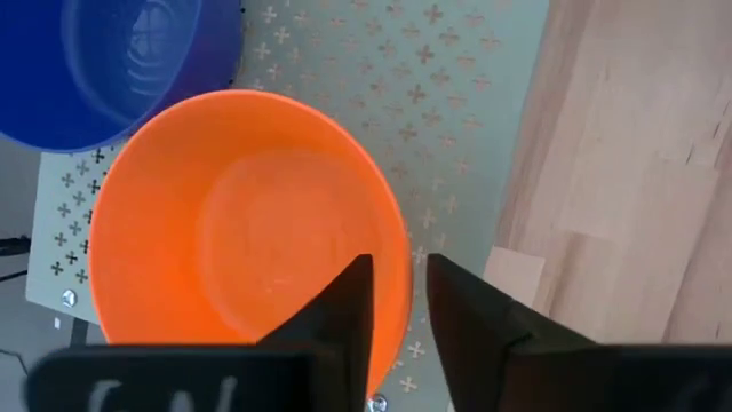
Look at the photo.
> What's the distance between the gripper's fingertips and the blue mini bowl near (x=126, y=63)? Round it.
Around 17 cm
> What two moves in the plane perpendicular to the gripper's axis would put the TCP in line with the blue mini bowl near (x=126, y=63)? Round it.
Left by 13 cm; up by 6 cm
